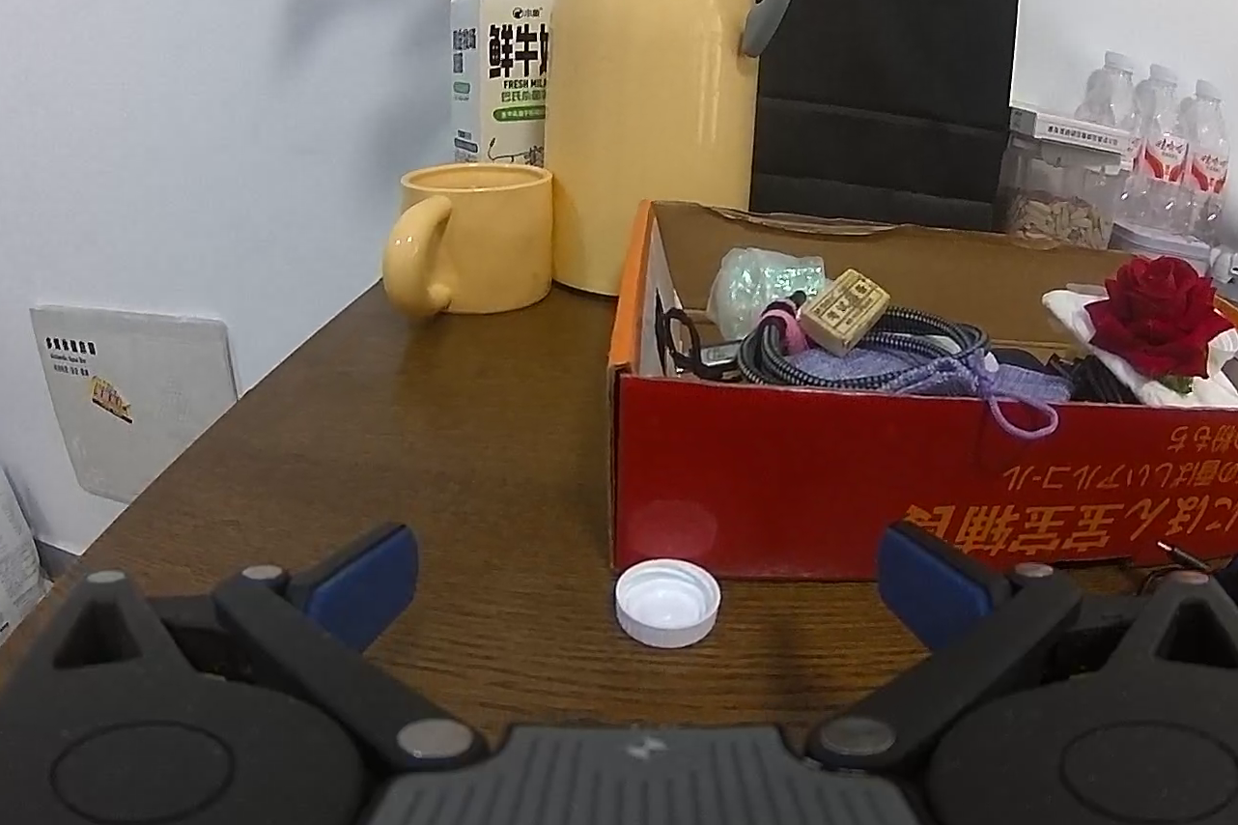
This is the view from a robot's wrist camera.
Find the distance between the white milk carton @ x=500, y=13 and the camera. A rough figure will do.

Looks like 47 centimeters.

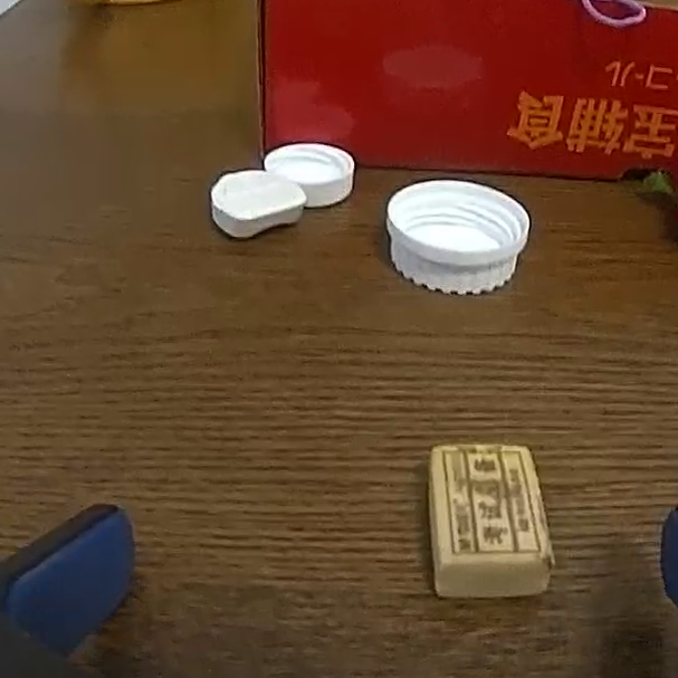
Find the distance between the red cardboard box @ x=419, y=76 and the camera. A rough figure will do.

Looks like 27 centimeters.

